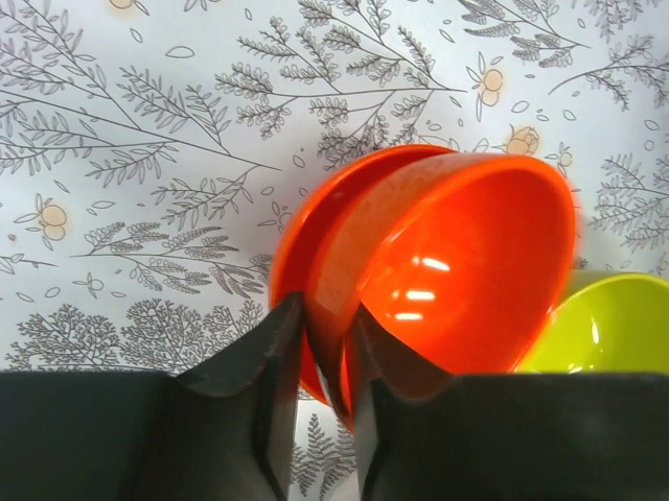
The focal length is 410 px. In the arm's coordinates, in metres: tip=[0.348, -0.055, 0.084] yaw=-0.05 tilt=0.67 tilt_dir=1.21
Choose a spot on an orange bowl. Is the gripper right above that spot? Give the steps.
Orange bowl: pixel (454, 249)
Going straight down, the gripper lands at: (322, 303)
Error right in the image ≈ 0.062 m
Error up in the image ≈ 0.012 m
Image right, in the arm's axes = (cos(yaw), sin(yaw)) = (cos(-0.05), sin(-0.05)) = (0.999, -0.050)
Image up, in the arm's axes = (-sin(yaw), cos(yaw)) = (0.050, 0.999)
Move = error right * image right + error up * image up = 0.062 * (0.999, -0.050) + 0.012 * (0.050, 0.999) = (0.063, 0.009) m
Target = tip + move = (0.348, -0.055) + (0.063, 0.009) = (0.411, -0.046) m
Length of the move = sqrt(0.063^2 + 0.009^2) = 0.064 m
Lined up (within 0.02 m)? 0.064 >= 0.02, so no
